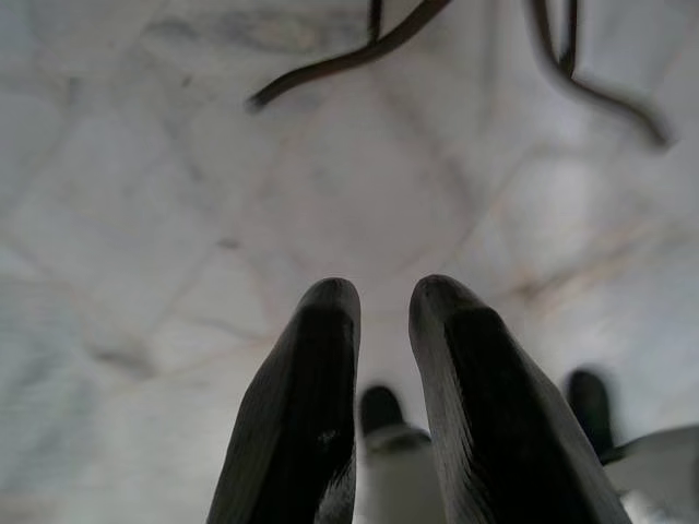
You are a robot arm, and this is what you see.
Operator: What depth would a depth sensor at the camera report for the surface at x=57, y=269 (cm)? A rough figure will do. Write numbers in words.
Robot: eighty centimetres
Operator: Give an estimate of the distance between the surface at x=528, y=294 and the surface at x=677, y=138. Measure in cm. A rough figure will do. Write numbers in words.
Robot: thirty-seven centimetres
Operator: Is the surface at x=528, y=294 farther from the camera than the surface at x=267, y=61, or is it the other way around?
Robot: the surface at x=267, y=61
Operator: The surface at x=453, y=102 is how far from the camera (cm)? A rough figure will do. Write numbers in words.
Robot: seventy-five centimetres
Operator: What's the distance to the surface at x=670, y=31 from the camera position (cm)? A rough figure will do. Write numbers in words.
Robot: seventy-eight centimetres
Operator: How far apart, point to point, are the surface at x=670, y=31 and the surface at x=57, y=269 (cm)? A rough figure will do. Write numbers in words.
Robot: one hundred seventeen centimetres
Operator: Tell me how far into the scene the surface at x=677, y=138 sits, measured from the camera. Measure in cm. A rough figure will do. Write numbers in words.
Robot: seventy-two centimetres
